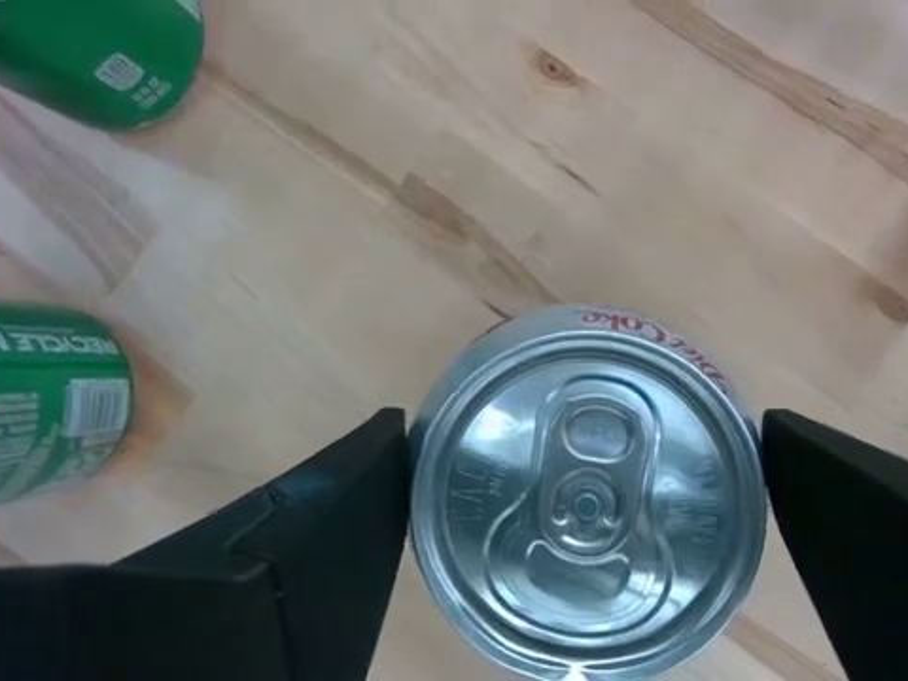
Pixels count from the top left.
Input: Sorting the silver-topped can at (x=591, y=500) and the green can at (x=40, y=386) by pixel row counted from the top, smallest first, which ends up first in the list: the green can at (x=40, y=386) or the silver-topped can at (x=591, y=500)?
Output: the green can
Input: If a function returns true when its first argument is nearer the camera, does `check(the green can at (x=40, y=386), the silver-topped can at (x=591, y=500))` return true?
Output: no
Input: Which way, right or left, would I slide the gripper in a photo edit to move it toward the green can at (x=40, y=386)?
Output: left
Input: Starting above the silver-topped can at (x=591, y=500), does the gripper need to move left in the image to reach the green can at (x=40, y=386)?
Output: yes
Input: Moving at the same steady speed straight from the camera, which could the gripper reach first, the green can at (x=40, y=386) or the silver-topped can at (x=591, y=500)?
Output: the silver-topped can
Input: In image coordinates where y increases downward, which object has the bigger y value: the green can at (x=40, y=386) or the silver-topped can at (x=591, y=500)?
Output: the silver-topped can
